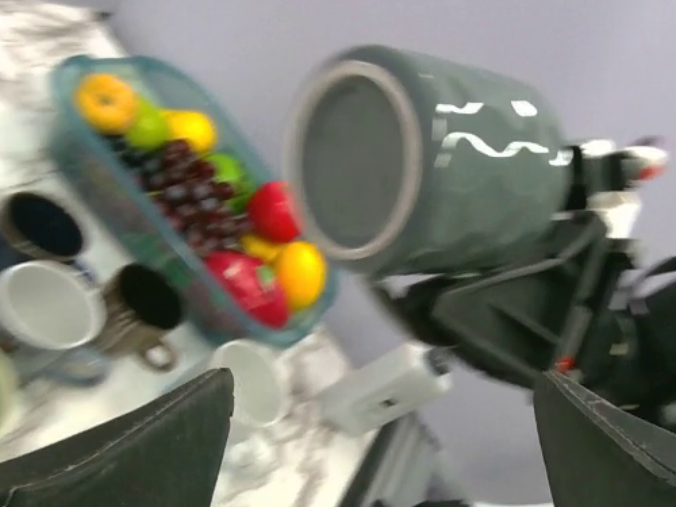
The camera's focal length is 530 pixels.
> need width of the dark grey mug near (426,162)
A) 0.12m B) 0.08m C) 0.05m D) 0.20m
B) 0.08m
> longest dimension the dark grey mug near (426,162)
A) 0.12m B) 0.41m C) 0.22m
A) 0.12m
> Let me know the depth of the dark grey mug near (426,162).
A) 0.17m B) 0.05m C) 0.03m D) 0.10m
A) 0.17m
